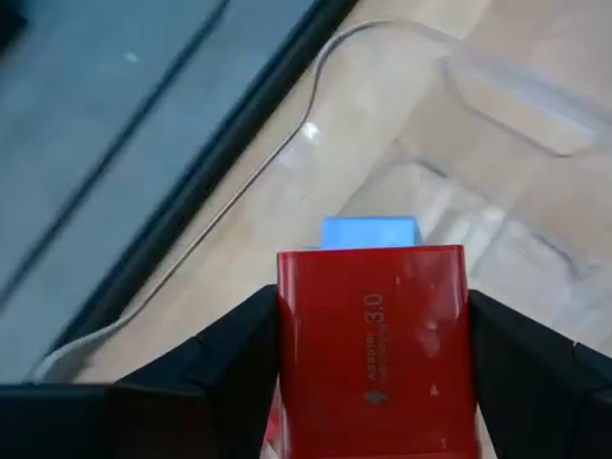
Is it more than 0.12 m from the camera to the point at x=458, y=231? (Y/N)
Y
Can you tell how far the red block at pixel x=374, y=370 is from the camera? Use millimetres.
90 mm
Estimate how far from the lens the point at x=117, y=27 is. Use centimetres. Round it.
196 cm
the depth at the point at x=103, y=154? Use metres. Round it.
1.72 m
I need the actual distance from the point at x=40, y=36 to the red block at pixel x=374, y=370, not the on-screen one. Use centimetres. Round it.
268 cm
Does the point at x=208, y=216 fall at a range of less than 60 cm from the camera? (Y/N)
Y
